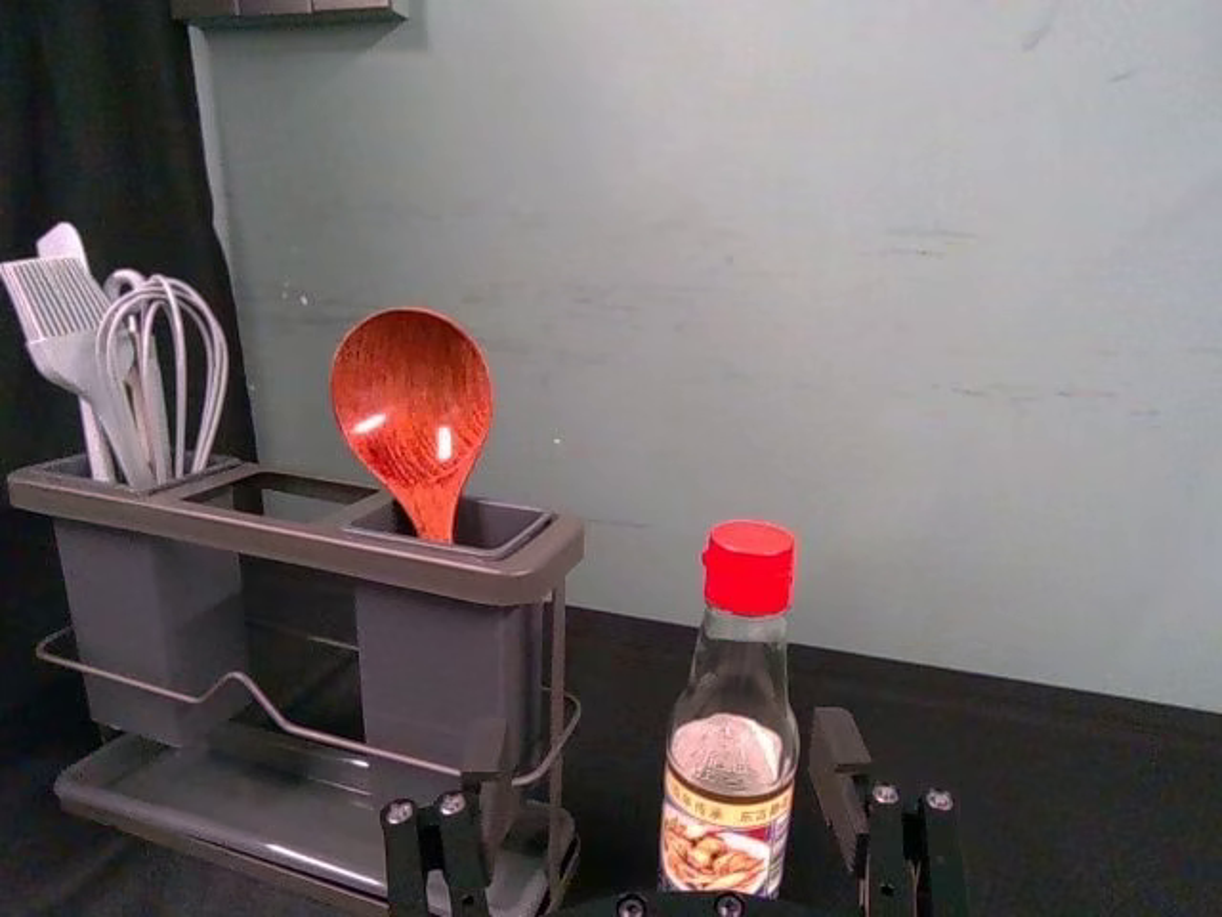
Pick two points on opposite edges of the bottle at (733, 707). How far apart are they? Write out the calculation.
Real size ≈ 4.1 cm
Edges: (676, 702), (795, 714)
Size in the image = √((795 - 676)² + (714 - 702)²) = 120 px
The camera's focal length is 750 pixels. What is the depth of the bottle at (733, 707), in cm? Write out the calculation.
Depth = focal length · real size / size in the image = 750 · 4.1 / 120 = 25.6 cm
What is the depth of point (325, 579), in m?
0.59
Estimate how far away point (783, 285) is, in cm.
74.6
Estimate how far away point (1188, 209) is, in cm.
64.3
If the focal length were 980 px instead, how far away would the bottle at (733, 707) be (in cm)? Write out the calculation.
Depth = focal length · real size / size in the image = 980 · 4.1 / 120 = 33.5 cm
